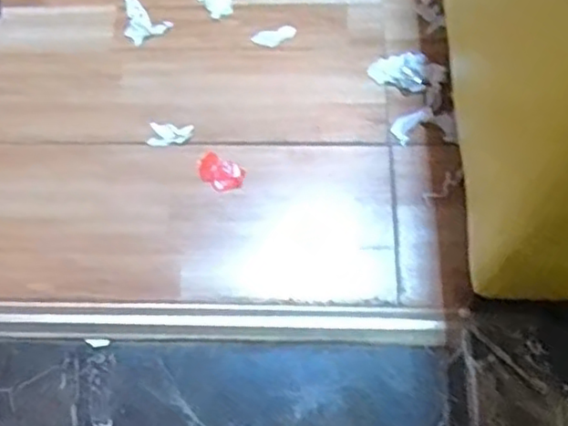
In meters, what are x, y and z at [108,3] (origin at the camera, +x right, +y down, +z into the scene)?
(-0.234, -0.277, 0.876)

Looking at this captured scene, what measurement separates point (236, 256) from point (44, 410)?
0.844 ft

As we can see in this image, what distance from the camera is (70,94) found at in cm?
80.3

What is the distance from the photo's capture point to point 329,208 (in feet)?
2.451

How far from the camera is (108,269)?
711 mm

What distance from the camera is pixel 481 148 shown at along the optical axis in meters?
0.655

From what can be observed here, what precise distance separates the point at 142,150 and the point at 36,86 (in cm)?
16.4

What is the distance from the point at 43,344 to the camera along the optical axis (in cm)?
67.1

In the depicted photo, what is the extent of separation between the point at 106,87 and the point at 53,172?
131 mm

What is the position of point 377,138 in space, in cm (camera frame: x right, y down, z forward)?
(11.0, -8.7, 79.3)

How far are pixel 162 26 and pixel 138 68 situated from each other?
0.073m

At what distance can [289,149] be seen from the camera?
30.74 inches

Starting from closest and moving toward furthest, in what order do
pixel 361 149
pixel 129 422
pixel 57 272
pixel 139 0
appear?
1. pixel 129 422
2. pixel 57 272
3. pixel 361 149
4. pixel 139 0

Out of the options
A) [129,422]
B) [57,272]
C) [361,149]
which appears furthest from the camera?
[361,149]

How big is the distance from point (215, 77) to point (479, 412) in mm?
499

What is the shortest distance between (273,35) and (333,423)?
489 millimetres

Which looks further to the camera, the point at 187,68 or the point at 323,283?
the point at 187,68

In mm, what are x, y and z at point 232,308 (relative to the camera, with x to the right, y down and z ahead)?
(-55, 102, 693)

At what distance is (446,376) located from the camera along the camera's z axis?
67.1 cm

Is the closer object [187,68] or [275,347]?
[275,347]

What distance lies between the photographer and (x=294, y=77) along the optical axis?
0.829 metres

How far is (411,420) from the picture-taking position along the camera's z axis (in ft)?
2.143
